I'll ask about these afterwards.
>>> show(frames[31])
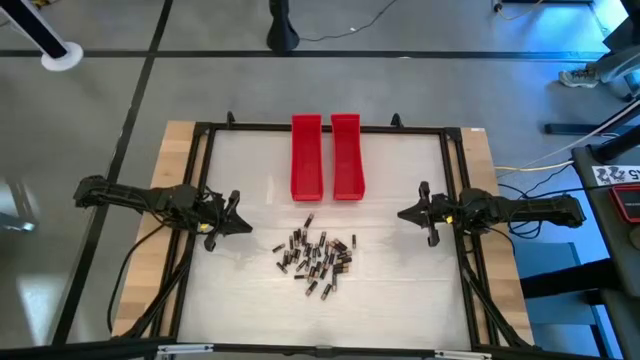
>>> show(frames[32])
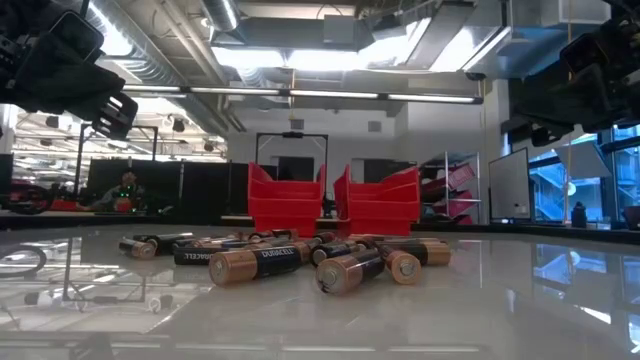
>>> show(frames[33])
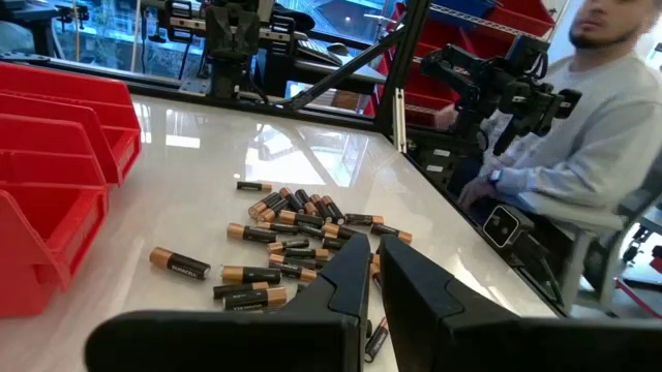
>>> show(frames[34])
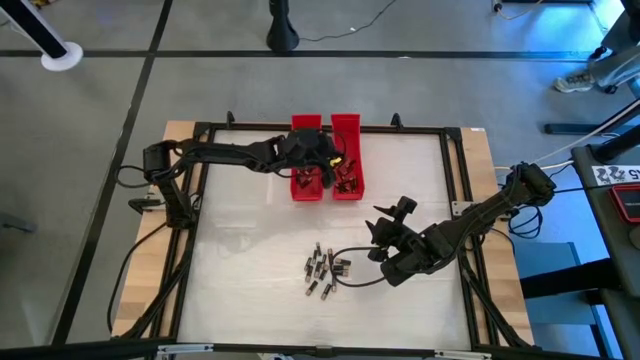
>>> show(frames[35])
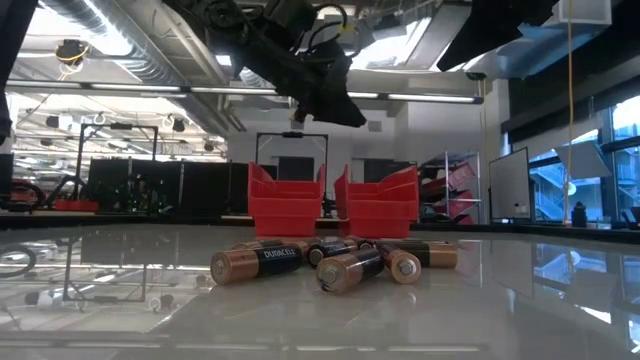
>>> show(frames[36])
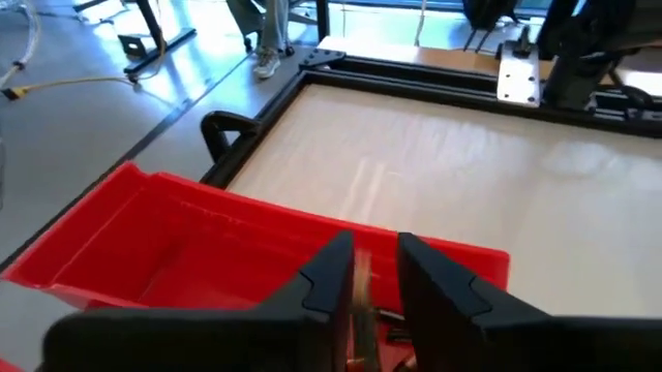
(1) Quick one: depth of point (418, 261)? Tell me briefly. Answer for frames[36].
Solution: Looking through the camera, point (418, 261) is about 82 mm away.
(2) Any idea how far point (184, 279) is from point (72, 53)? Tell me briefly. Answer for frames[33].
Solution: In the real scene, point (184, 279) and point (72, 53) are separated by 2856 mm, point to point.
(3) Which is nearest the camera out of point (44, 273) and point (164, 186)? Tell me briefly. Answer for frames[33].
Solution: Comparing point (44, 273) with point (164, 186), the nearer to the camera is point (44, 273).
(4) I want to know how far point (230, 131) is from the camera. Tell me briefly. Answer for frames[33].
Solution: Point (230, 131) appears at a camera distance of 570 mm.
